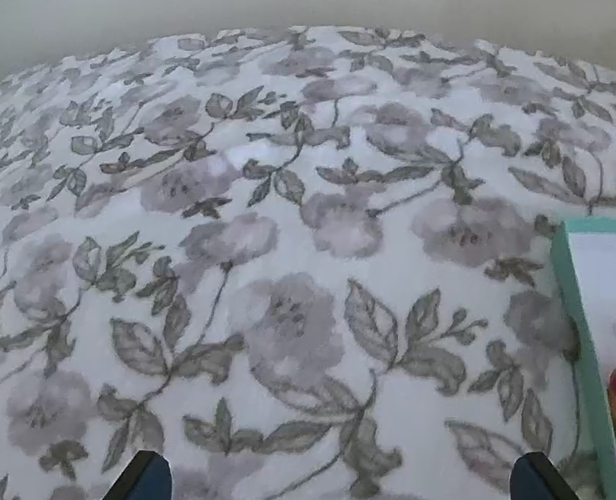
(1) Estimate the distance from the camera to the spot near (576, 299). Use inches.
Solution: Looking through the camera, the spot near (576, 299) is about 8.1in away.
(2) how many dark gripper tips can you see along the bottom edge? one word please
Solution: two
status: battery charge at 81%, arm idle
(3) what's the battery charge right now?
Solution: 81%
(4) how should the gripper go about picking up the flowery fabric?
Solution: pinch a bit of the fabric gently and lift slowly so it doesn't snag or tear.
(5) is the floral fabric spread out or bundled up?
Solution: spread out
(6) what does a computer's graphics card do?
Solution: it does the calculations needed to draw images and video on the screen.
